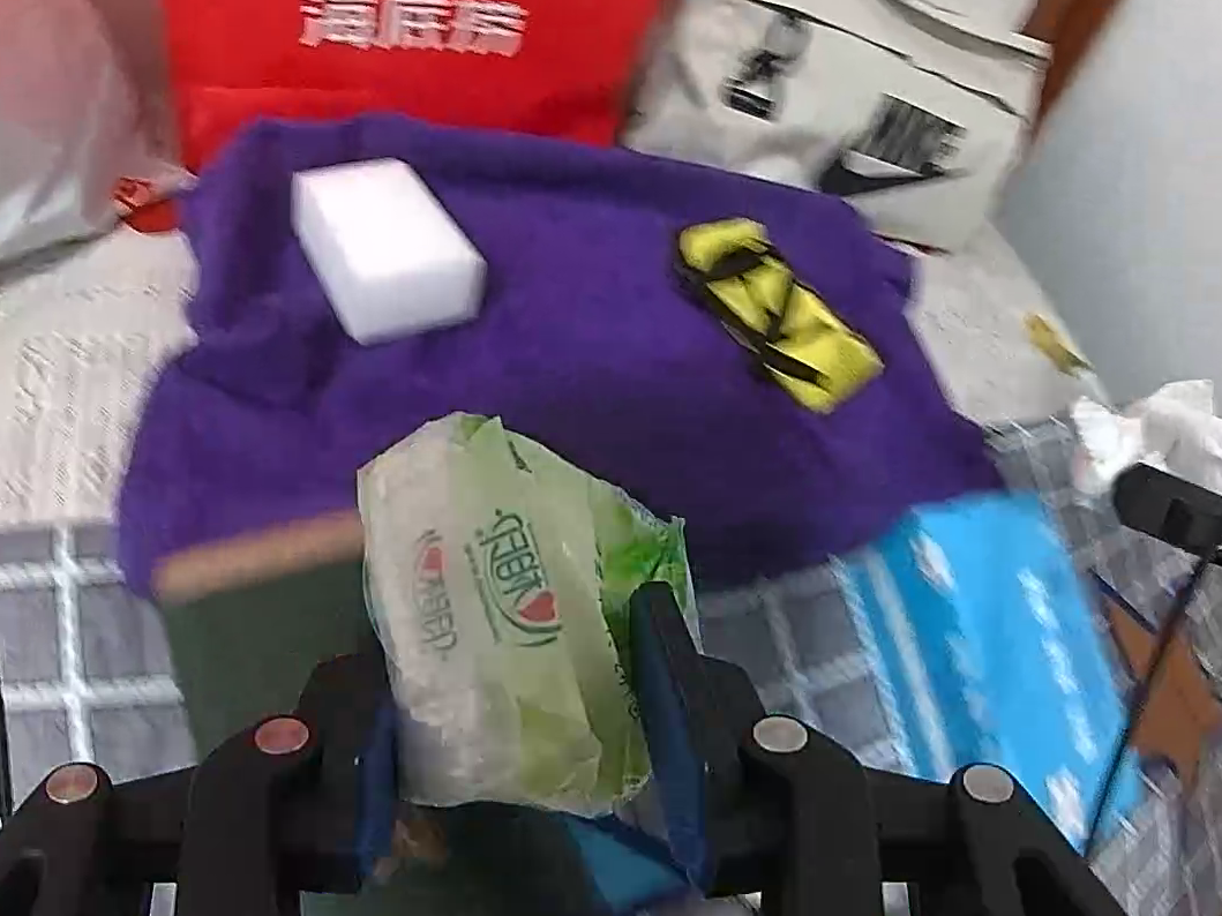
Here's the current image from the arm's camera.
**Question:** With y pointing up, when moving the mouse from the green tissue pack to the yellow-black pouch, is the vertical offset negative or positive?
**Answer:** Positive.

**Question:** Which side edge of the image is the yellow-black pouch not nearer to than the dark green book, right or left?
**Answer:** Left.

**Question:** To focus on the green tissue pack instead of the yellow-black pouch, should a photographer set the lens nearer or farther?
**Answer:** Nearer.

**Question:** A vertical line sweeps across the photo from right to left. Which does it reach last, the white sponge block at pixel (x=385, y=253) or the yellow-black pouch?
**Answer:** The white sponge block.

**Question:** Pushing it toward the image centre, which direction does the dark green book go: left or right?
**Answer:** Right.

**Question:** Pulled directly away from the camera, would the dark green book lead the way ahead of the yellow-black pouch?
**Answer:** No.

